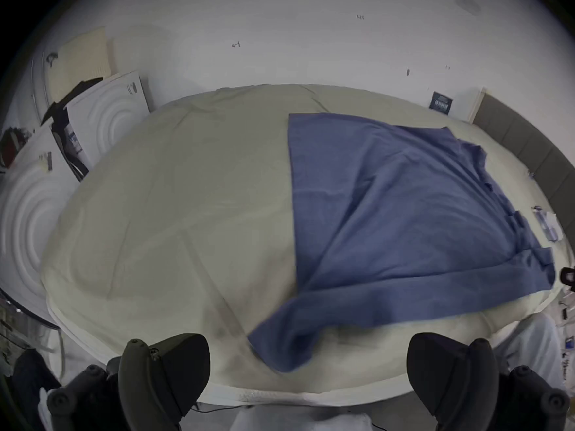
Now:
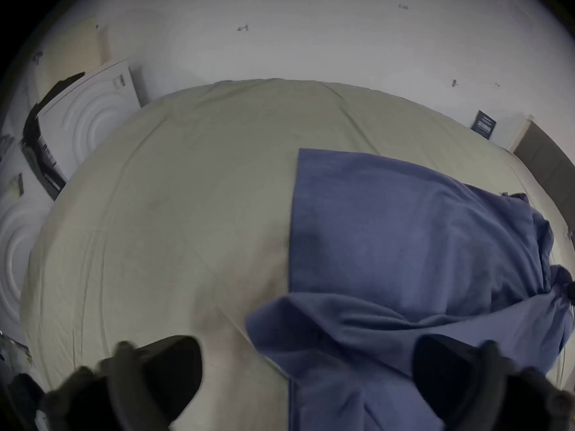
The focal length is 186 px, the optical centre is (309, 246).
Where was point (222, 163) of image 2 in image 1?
[248, 124]
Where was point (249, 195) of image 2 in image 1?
[268, 131]
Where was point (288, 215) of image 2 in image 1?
[288, 134]
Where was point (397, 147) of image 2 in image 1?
[350, 110]
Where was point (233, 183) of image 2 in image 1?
[257, 129]
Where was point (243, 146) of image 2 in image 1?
[257, 118]
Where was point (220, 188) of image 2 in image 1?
[251, 131]
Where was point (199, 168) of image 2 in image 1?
[235, 128]
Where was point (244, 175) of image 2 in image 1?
[263, 126]
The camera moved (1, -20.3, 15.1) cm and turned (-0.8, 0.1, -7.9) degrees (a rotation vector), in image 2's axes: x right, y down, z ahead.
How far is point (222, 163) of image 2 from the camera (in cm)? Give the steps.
Same point in image 1: (248, 124)
Lens distortion: too large to triangulate
Estimated depth ≈ 21.4 cm
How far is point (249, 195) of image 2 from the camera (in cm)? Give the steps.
Same point in image 1: (268, 131)
Lens distortion: too large to triangulate
Estimated depth ≈ 18.5 cm
